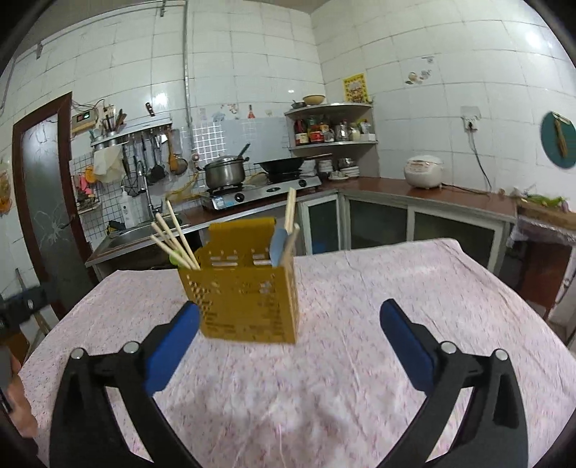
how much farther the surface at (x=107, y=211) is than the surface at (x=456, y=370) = 109.5 cm.
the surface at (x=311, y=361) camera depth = 26.1 cm.
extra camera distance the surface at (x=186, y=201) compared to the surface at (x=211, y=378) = 120.9 cm.
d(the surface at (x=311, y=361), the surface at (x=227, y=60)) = 197.6 cm.
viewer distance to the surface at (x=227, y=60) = 131.7 cm.
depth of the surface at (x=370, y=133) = 162.3 cm.
